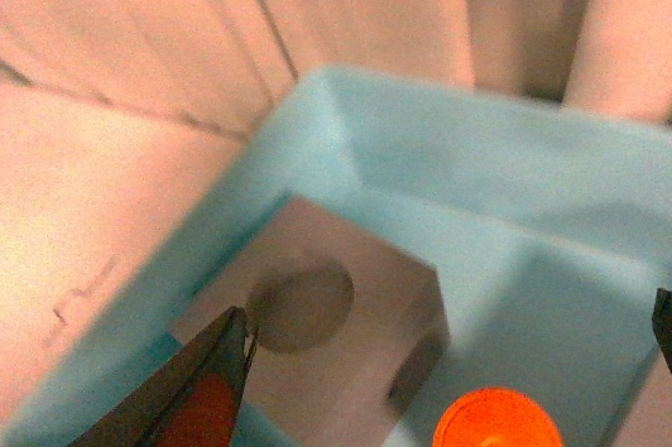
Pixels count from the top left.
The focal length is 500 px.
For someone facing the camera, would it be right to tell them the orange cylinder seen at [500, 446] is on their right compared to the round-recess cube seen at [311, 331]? no
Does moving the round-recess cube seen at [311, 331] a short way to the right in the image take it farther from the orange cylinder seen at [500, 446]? no
